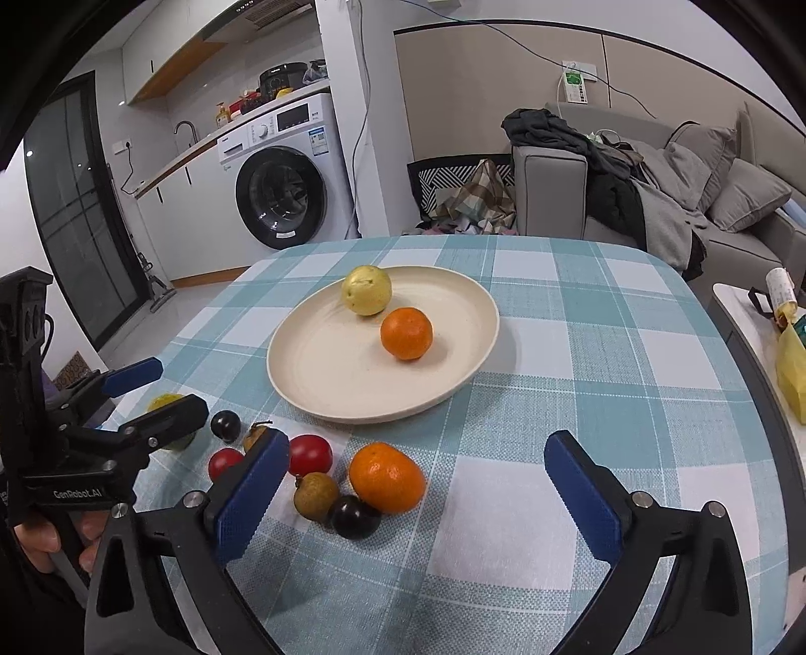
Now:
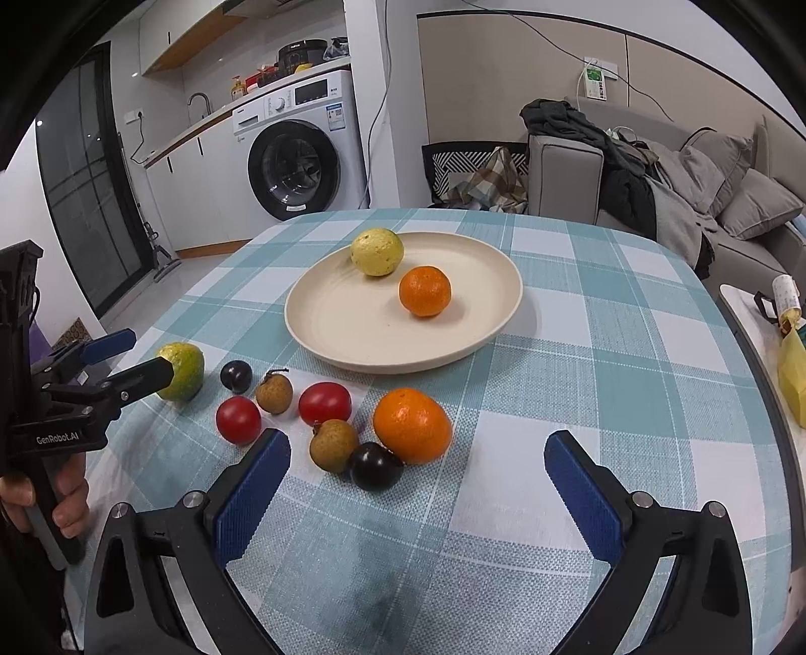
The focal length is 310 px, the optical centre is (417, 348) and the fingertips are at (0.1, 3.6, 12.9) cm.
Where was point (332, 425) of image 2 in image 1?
[312, 479]
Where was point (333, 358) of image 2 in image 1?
[312, 411]
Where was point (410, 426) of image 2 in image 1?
[381, 482]
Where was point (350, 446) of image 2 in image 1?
[330, 499]
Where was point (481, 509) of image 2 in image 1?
[457, 553]
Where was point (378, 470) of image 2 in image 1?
[356, 520]
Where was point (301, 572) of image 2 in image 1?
[294, 610]
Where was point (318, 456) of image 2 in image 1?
[301, 508]
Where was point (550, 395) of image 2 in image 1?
[528, 435]
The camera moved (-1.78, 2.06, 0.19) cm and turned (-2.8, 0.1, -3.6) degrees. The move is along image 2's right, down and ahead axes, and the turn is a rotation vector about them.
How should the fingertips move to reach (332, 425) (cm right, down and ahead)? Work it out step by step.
Same point in image 1: (312, 479)
Lens distortion: too large to triangulate
Depth by eye ≈ 15.1 cm
Right of the camera ≈ -4.3 cm
Down from the camera ≈ 3.9 cm
From the fingertips = (right, down, depth) − fingertips = (-4.3, 3.9, 15.1) − (0.1, 3.6, 12.9) = (-4.4, 0.3, 2.2) cm
Would the fingertips close on that exact spot? no
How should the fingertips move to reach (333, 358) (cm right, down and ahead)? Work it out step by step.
Same point in image 1: (312, 411)
Lens distortion: too large to triangulate
Depth by eye ≈ 18.6 cm
Right of the camera ≈ -5.2 cm
Down from the camera ≈ 0.6 cm
From the fingertips = (right, down, depth) − fingertips = (-5.2, 0.6, 18.6) − (0.1, 3.6, 12.9) = (-5.3, -3.0, 5.7) cm
Would the fingertips close on that exact spot? no
